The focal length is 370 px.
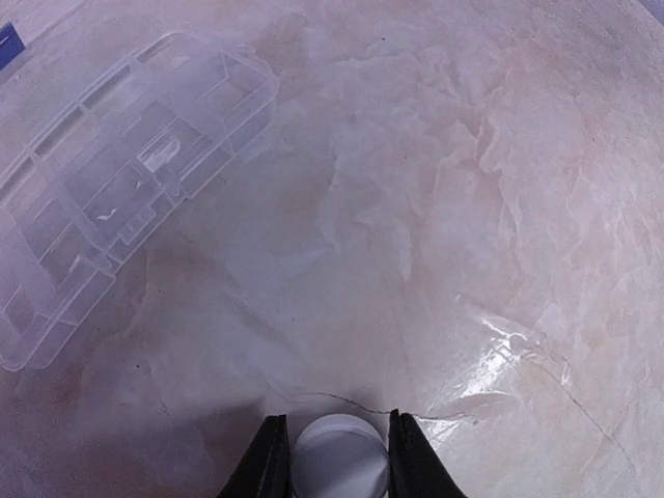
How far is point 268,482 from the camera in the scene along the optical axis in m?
0.07

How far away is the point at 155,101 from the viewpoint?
0.411 ft

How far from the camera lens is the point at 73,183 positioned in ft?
0.37

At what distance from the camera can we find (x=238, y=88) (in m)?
0.13

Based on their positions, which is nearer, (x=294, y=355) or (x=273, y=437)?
(x=273, y=437)

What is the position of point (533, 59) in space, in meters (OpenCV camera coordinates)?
(0.108, -0.102, 0.159)

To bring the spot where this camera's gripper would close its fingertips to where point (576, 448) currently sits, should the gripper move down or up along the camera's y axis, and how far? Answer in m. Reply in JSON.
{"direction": "down", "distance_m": 0.026}

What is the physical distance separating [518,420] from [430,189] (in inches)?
3.49

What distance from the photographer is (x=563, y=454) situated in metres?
0.10

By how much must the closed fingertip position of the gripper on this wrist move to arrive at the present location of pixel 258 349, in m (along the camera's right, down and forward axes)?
(-0.023, -0.021, 0.011)

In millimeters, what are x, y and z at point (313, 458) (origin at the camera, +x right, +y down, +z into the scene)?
(-5, 53, 83)

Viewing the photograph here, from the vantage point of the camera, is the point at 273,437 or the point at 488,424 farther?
the point at 488,424

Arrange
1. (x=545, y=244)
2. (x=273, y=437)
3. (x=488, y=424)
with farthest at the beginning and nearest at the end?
(x=545, y=244)
(x=488, y=424)
(x=273, y=437)

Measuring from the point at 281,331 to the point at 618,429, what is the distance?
0.15 meters

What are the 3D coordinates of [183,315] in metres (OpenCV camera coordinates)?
(-0.046, 0.020, 0.105)

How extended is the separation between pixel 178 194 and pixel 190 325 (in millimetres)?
44

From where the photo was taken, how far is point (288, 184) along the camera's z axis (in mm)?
121

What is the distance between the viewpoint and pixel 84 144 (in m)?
0.12

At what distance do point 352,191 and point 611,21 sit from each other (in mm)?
290

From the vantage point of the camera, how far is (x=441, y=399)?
0.11 metres

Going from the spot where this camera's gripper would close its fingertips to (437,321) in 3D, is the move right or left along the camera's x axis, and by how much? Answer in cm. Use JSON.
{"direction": "right", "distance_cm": 3.2}

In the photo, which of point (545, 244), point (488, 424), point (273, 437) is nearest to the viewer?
point (273, 437)

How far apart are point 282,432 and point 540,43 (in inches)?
8.94

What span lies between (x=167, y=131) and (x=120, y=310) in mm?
67

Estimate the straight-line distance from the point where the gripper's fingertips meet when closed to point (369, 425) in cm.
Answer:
1.1

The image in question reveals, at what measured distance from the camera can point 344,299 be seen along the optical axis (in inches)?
4.44
